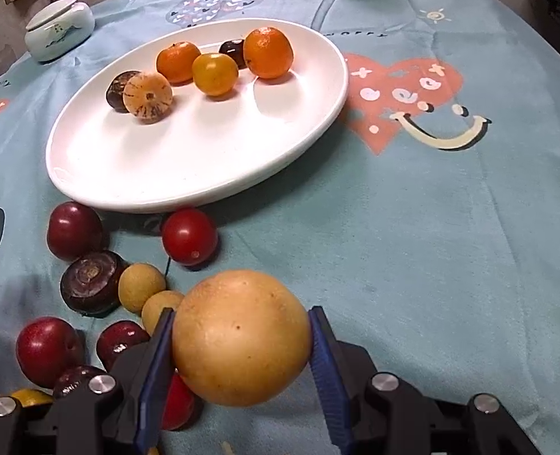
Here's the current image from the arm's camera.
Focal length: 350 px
1. How far from the camera would you say the spot at x=343, y=394 is? (in inches)
2.9 inches
2. Given the spot at x=491, y=124 and the spot at x=466, y=396, return the one closer to the camera.
The spot at x=466, y=396
3. What is the true 3D distance from the spot at x=343, y=394 to the spot at x=63, y=186? (in inches)
8.7 inches
4. How much distance separates the camera from the spot at x=63, y=186? (in inches)
8.1 inches
5. closer to camera: the spot at x=185, y=156 or the spot at x=281, y=398?
The spot at x=281, y=398
